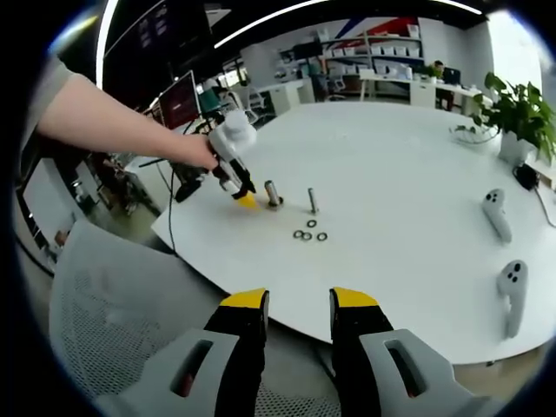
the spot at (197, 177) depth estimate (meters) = 0.655
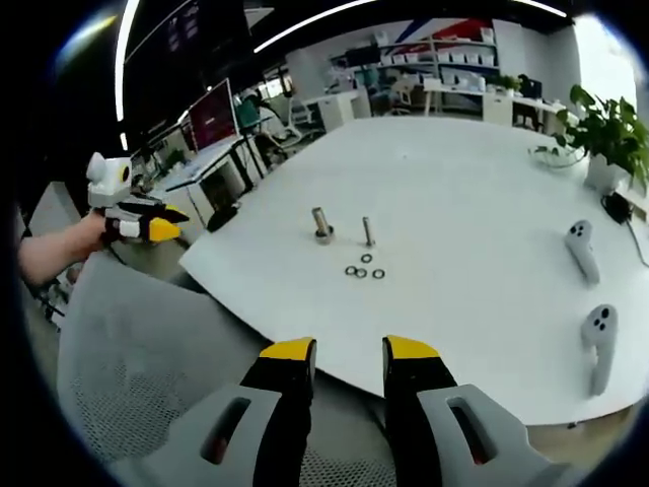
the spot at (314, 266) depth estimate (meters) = 0.366
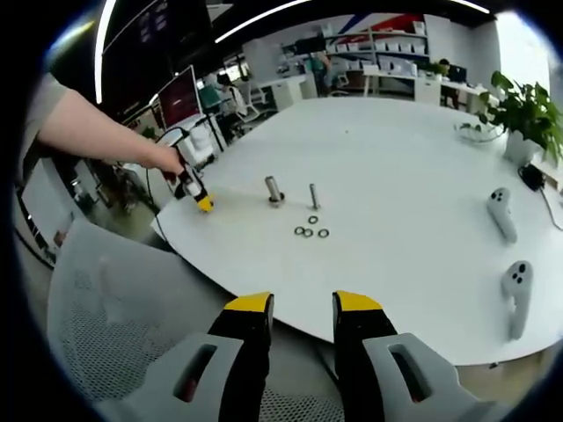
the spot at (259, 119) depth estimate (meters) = 3.502
